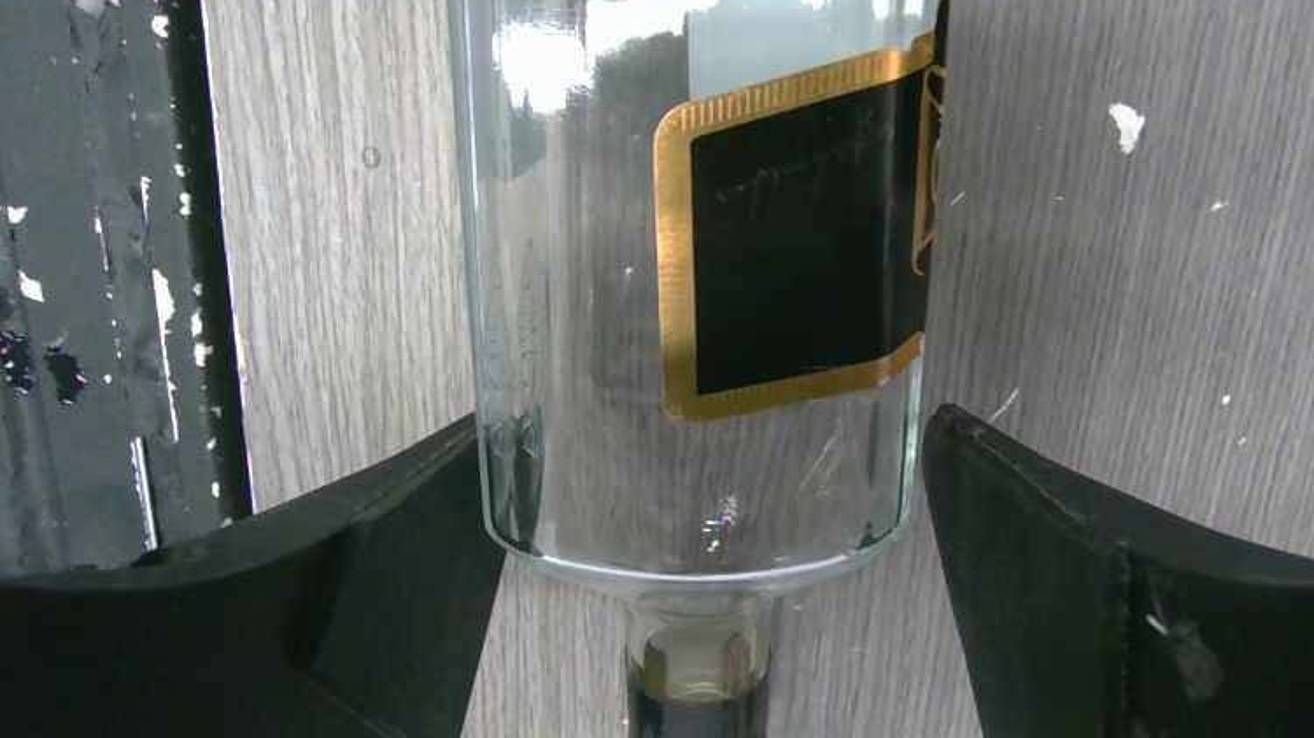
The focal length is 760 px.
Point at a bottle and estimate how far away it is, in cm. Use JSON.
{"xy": [698, 35], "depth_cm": 8.7}
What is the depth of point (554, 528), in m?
0.106
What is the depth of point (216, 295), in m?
0.168
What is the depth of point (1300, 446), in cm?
17.5
